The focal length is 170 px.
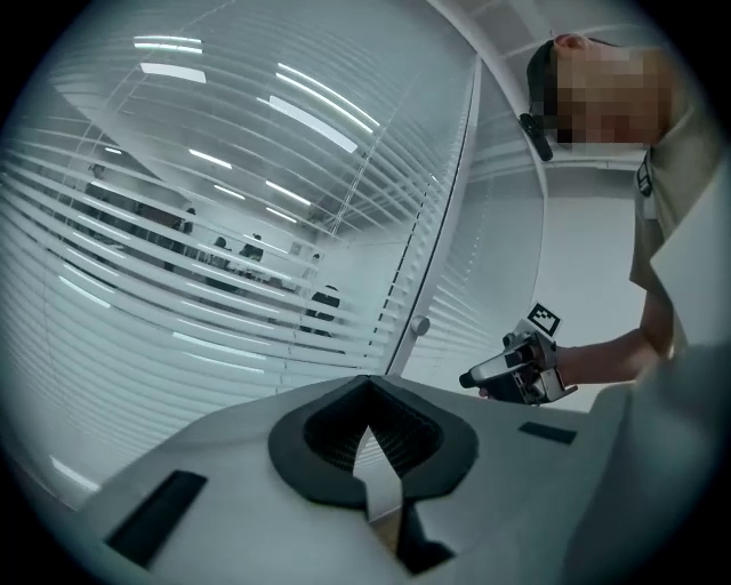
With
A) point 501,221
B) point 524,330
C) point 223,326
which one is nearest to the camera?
point 223,326

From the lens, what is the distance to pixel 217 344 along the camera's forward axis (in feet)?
0.481

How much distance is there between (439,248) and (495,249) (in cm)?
41.5

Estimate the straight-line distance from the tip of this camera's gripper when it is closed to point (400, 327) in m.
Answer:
0.169

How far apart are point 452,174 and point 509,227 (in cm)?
47.6

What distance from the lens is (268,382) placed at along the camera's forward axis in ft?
0.591

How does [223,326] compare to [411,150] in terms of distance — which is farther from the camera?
[411,150]

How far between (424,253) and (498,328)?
53.1 cm

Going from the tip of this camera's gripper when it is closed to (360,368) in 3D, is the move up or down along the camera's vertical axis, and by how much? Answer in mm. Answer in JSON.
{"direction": "down", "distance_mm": 65}

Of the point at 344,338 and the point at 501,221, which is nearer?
the point at 344,338

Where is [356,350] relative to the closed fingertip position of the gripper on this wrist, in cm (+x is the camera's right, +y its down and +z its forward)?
(-2.2, 3.3, 13.2)

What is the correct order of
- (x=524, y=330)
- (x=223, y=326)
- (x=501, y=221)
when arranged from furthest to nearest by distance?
(x=501, y=221)
(x=524, y=330)
(x=223, y=326)

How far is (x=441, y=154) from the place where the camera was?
263 millimetres

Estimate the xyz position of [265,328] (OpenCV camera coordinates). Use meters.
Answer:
(-0.111, 0.041, 0.172)

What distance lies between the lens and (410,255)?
0.269 metres

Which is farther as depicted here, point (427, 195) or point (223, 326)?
point (427, 195)

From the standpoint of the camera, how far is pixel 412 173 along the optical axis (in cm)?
23.7

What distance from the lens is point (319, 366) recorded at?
0.215 m

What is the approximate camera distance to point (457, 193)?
27.6 cm

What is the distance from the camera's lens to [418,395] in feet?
0.237

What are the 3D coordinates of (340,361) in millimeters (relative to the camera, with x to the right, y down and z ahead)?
(-36, 100, 231)

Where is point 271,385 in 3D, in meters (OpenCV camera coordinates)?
(-0.118, 0.117, 0.182)

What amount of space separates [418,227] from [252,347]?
0.287 m

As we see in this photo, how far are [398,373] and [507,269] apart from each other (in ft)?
1.951

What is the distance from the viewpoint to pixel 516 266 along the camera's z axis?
0.577 metres

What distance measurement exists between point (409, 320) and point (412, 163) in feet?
0.837

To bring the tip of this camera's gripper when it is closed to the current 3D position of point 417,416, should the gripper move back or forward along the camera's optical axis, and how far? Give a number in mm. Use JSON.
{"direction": "back", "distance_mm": 51}
